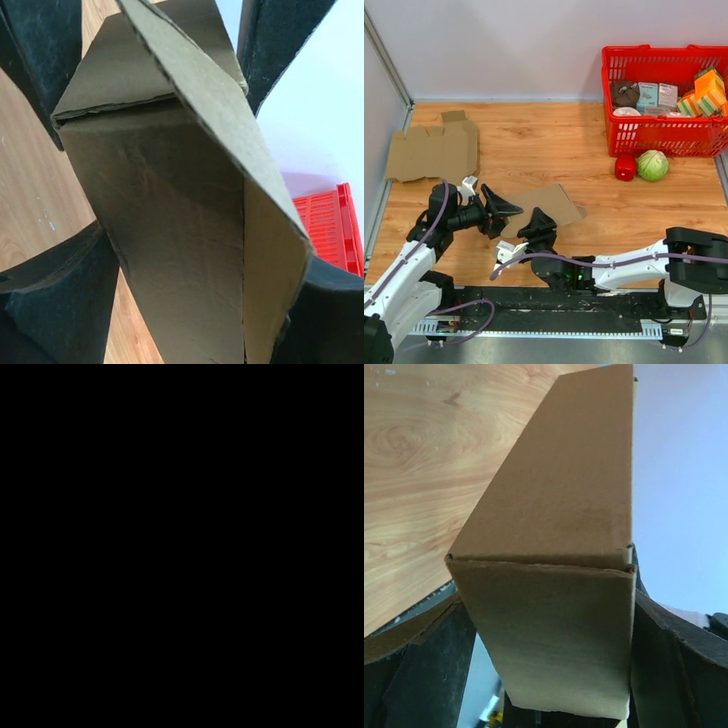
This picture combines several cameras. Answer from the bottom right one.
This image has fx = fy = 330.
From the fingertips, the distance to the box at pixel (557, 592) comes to 61 mm.
